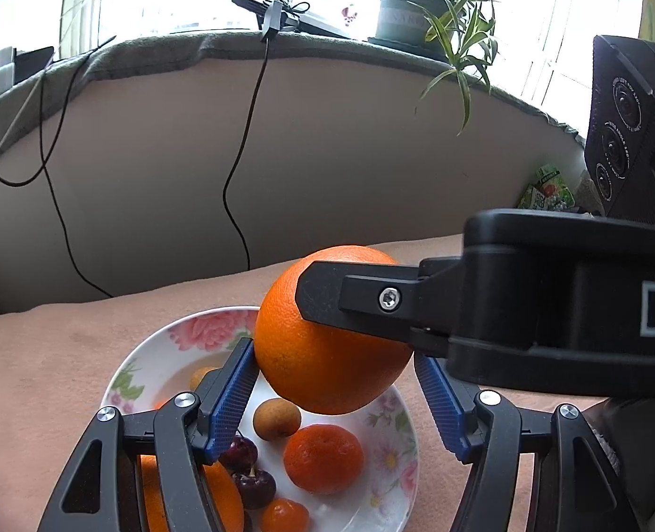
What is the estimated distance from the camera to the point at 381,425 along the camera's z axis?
0.144 metres

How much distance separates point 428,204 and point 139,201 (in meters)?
0.455

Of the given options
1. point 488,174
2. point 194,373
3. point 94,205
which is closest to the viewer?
point 194,373

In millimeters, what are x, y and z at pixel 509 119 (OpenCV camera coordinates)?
(338, -275, 413)

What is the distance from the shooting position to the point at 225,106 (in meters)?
0.255

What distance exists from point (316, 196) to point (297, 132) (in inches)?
3.84

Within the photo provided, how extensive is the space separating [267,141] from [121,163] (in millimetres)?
169

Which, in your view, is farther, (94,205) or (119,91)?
(94,205)

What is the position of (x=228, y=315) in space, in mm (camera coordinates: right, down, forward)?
(-63, 31, 173)

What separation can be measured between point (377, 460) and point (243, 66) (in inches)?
13.54

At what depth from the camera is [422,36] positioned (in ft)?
1.005

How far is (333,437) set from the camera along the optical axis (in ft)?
0.416

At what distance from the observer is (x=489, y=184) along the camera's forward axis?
52.3 cm

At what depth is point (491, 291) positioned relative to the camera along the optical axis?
3.3 cm

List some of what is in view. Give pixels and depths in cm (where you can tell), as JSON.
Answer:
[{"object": "potted plant", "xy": [419, 14]}, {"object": "small mandarin", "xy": [285, 521]}, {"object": "large orange", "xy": [329, 354], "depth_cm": 8.8}, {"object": "white floral plate", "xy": [164, 354], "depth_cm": 15.1}, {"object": "small brown fruit", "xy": [275, 417], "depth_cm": 13.8}, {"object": "tangerine", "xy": [322, 457], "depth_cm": 11.6}]

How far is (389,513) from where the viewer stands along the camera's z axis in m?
0.104

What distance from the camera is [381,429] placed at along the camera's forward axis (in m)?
0.143

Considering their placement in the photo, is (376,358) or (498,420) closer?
(498,420)
